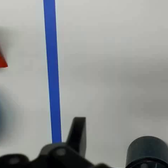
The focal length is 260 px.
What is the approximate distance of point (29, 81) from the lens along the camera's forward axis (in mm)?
573

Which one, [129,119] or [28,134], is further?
[28,134]

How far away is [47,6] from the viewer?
508mm

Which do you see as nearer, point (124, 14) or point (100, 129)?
point (124, 14)

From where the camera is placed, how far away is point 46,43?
21.01 inches

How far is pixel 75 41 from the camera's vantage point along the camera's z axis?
20.46 inches

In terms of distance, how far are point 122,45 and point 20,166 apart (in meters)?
0.422

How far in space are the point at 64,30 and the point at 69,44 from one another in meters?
0.030

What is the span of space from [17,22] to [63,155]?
0.462 m

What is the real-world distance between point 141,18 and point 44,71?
0.224 meters

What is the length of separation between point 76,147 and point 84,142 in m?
0.023

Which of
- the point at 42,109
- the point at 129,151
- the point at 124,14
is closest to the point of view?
the point at 124,14

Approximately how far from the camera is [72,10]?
1.642ft

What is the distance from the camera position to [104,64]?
522 mm

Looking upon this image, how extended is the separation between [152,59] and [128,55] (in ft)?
0.160

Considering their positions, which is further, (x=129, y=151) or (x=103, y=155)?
(x=103, y=155)

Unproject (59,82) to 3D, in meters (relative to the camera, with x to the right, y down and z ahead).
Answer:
(-0.051, -0.003, 0.558)

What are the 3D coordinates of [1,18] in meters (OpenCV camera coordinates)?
(-0.161, -0.129, 0.536)

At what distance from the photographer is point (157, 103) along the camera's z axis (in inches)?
20.67

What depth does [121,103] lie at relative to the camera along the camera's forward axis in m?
0.544

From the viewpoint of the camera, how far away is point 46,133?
610 mm

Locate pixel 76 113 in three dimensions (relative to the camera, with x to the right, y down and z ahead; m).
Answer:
(-0.015, 0.066, 0.576)

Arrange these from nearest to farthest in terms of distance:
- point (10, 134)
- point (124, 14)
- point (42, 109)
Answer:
point (124, 14) → point (42, 109) → point (10, 134)
